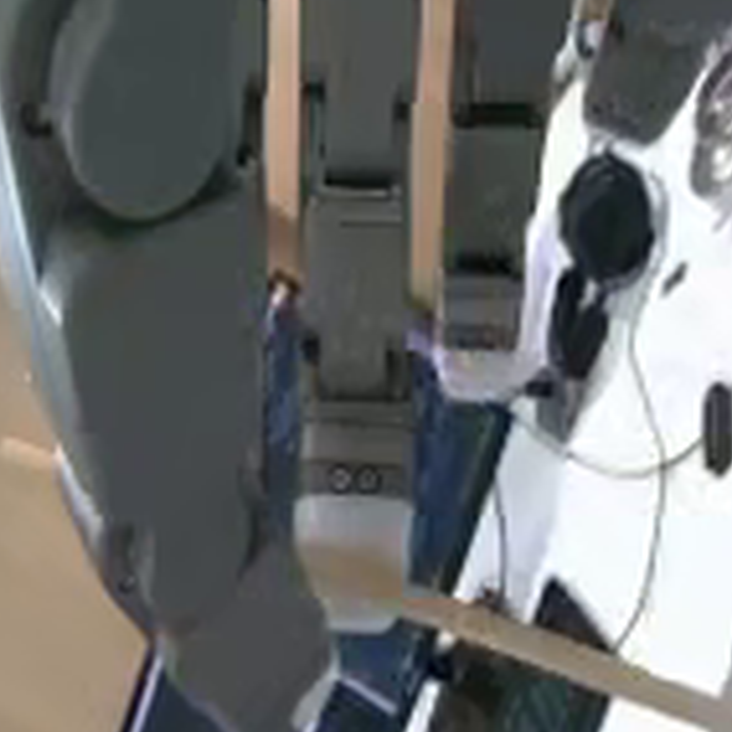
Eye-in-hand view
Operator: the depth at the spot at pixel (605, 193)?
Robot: Approximately 33.2 in.
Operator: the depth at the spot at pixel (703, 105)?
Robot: Approximately 28.4 in.
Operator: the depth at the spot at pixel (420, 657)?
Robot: Approximately 33.8 in.
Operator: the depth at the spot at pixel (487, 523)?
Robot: Approximately 41.3 in.
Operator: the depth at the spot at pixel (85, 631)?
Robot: Approximately 95.3 in.
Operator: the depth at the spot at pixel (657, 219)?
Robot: Approximately 33.4 in.
